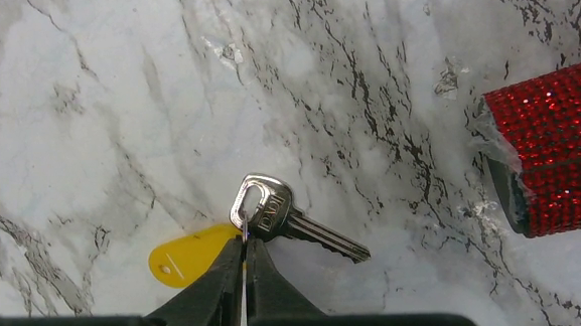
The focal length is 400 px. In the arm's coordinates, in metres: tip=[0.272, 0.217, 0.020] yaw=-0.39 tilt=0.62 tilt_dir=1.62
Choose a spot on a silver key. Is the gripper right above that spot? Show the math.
Silver key: at (275, 217)
Going straight down, the gripper lands at: (250, 239)
Offset right in the image ≈ 0.011 m
Offset up in the image ≈ 0.011 m
Image right, in the arm's axes = (cos(yaw), sin(yaw)) = (cos(-0.39), sin(-0.39)) = (0.925, -0.380)
Image up, in the arm's axes = (-sin(yaw), cos(yaw)) = (0.380, 0.925)
Move = offset right × image right + offset up × image up = 0.011 × (0.925, -0.380) + 0.011 × (0.380, 0.925) = (0.014, 0.006) m
Goal = tip + move = (0.272, 0.217) + (0.014, 0.006) = (0.286, 0.223) m
Length of the move = √(0.014² + 0.006²) = 0.015 m
Lined up (within 0.02 m)? 0.015 < 0.02, so yes
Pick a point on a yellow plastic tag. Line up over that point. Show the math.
Yellow plastic tag: at (179, 262)
Going straight down, the gripper lands at: (250, 239)
Offset right in the image ≈ -0.031 m
Offset up in the image ≈ -0.014 m
Image right, in the arm's axes = (cos(yaw), sin(yaw)) = (cos(-0.39), sin(-0.39)) = (0.925, -0.380)
Image up, in the arm's axes = (-sin(yaw), cos(yaw)) = (0.380, 0.925)
Move = offset right × image right + offset up × image up = -0.031 × (0.925, -0.380) + (-0.014) × (0.380, 0.925) = (-0.034, -0.001) m
Goal = tip + move = (0.272, 0.217) + (-0.034, -0.001) = (0.238, 0.216) m
Length of the move = √((-0.034)² + (-0.001)²) = 0.034 m
Lined up before the move (within 0.02 m)? 0.034 ≥ 0.02, so no
